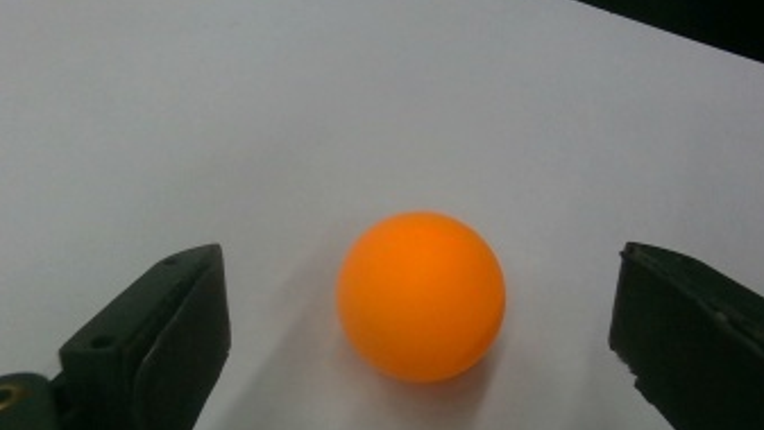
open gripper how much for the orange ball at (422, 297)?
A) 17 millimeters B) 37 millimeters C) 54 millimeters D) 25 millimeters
B) 37 millimeters
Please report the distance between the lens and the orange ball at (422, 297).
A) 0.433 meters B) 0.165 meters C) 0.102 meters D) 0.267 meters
C) 0.102 meters
